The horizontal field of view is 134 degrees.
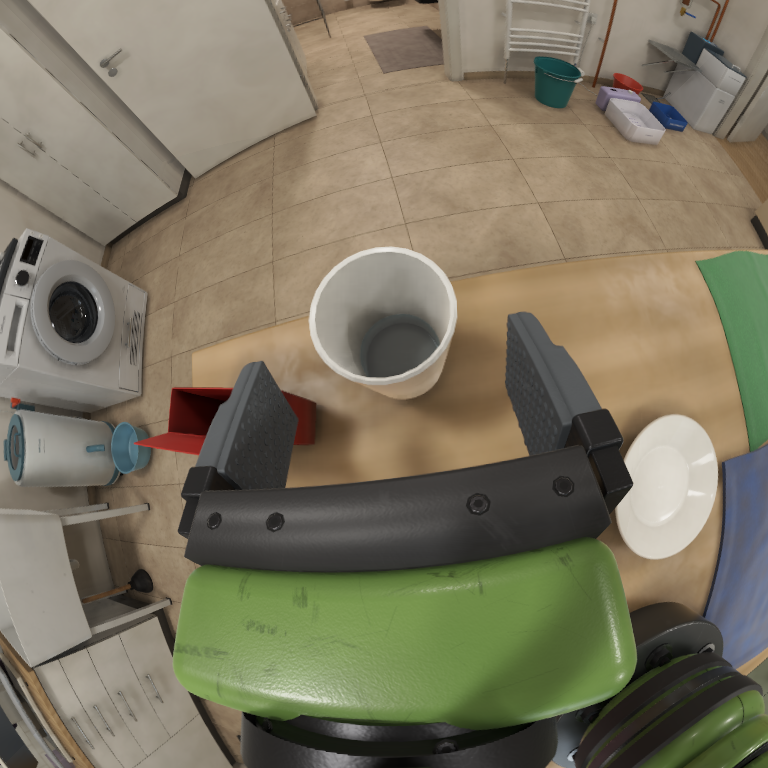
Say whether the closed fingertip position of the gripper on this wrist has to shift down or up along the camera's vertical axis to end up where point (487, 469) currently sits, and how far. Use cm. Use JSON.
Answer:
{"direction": "down", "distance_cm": 2.2}

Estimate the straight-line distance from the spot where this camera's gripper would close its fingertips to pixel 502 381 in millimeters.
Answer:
125

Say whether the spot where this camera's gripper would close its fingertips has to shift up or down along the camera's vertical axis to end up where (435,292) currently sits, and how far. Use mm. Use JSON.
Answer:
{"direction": "up", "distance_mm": 43}

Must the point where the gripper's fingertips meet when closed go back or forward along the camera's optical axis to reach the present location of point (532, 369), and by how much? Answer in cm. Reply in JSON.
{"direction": "back", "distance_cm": 3.8}

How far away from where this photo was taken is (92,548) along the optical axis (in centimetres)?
117.6

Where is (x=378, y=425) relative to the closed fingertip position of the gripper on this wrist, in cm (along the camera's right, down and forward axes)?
(-0.6, 3.4, 10.4)

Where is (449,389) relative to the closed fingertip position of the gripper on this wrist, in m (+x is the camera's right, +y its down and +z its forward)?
(0.044, 0.008, 0.099)

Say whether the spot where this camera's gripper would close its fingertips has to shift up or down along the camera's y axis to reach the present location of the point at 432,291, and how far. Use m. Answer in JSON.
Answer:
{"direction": "up", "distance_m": 0.045}

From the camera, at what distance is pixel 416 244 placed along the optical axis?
1.225 meters

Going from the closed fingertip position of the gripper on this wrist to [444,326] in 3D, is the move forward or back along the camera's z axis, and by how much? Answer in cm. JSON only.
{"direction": "forward", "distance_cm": 4.6}

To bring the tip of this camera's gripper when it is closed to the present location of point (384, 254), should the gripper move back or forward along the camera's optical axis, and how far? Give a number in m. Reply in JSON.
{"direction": "forward", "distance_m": 0.024}

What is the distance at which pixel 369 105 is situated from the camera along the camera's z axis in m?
1.462

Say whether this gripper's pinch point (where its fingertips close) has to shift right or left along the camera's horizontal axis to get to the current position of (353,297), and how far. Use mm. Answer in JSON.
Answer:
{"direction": "left", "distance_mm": 20}

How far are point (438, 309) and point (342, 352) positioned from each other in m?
0.059

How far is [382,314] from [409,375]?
0.298 feet

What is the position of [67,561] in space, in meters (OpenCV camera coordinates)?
(-1.188, 0.666, 0.686)

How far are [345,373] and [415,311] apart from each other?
8.9 cm

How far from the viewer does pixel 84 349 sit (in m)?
0.977

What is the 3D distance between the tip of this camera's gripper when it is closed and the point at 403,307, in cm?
9.4

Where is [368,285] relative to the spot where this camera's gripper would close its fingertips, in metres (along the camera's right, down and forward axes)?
(-0.011, -0.052, 0.050)
